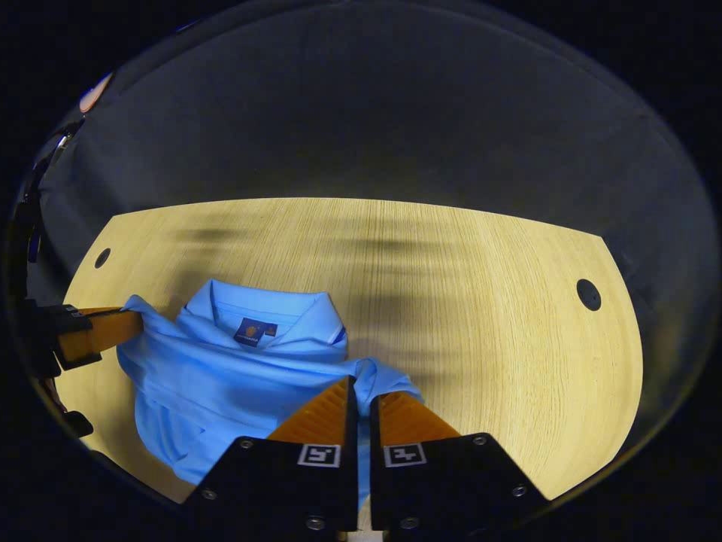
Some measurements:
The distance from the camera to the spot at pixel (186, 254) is 29.2 cm.
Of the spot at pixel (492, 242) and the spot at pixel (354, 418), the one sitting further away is the spot at pixel (492, 242).
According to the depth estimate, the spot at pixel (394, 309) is 23.8 cm from the camera.
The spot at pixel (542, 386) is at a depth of 17.0 cm.
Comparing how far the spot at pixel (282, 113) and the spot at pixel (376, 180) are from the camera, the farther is the spot at pixel (376, 180).
